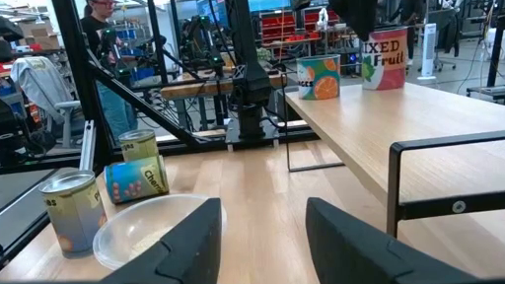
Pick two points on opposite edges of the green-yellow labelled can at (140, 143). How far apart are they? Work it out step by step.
Physical span ≈ 6.3 cm
Opposite edges: (121, 148), (155, 141)
Span in pixels = √((155 - 121)² + (148 - 141)²) = 35 px
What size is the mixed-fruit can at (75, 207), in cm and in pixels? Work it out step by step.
Physical span ≈ 10.6 cm
Opposite edges: (63, 173), (90, 247)
Span in pixels = √((90 - 63)² + (247 - 173)²) = 79 px
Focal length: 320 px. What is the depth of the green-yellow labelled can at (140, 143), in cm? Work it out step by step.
Distance = focal length × physical span / span in pixels = 320 × 6.3 / 35 = 57.6 cm
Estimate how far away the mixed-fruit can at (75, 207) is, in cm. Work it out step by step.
Distance = focal length × physical span / span in pixels = 320 × 10.6 / 79 = 42.9 cm
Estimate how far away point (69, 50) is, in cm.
68.0
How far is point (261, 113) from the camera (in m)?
0.77
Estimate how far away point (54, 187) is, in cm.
39.9
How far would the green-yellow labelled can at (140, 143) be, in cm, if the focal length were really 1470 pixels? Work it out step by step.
Distance = focal length × physical span / span in pixels = 1470 × 6.3 / 35 = 264.6 cm
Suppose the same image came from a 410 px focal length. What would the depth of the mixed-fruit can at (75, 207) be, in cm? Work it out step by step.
Distance = focal length × physical span / span in pixels = 410 × 10.6 / 79 = 55.0 cm
